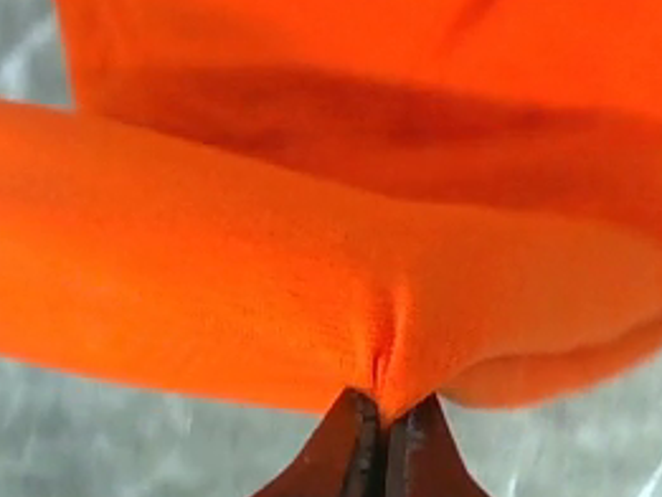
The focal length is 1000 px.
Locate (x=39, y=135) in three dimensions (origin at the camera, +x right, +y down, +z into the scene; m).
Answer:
(-0.057, -0.022, 0.202)

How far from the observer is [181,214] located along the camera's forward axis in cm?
17.6

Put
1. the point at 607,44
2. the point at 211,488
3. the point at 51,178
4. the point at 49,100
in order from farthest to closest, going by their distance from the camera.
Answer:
the point at 211,488 → the point at 49,100 → the point at 607,44 → the point at 51,178

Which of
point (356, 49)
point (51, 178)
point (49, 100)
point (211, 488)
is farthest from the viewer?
point (211, 488)

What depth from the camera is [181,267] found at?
6.68 inches

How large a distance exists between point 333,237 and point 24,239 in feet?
0.20

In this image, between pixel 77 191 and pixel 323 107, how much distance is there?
0.12 metres

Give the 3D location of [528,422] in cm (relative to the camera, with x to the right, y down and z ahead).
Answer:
(6.3, 5.6, 31.3)

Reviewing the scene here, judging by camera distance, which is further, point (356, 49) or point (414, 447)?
point (356, 49)

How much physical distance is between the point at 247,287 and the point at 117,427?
255 mm

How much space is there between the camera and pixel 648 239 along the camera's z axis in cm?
25.4

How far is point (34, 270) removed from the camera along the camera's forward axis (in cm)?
18.6

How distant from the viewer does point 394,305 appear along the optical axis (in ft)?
0.50

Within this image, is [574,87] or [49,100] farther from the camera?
[49,100]

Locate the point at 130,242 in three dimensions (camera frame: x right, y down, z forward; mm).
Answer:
(-34, -1, 176)

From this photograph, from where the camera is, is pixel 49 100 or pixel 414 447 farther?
pixel 49 100

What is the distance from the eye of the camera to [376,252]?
6.33 inches

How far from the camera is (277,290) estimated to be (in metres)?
0.16

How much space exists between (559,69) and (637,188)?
0.126 feet

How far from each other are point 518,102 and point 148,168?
0.12 metres

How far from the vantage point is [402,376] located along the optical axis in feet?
0.46

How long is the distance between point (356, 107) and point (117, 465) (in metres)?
0.20

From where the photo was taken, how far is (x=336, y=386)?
15.6 centimetres
